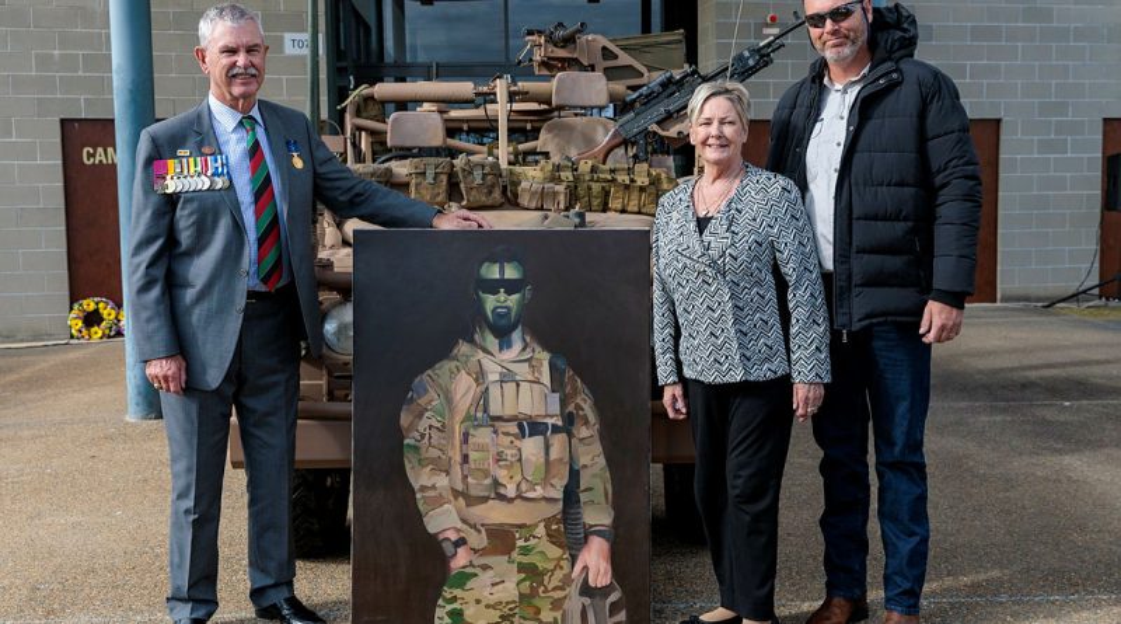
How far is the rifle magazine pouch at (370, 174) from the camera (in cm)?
476.6
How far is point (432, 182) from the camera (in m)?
4.617
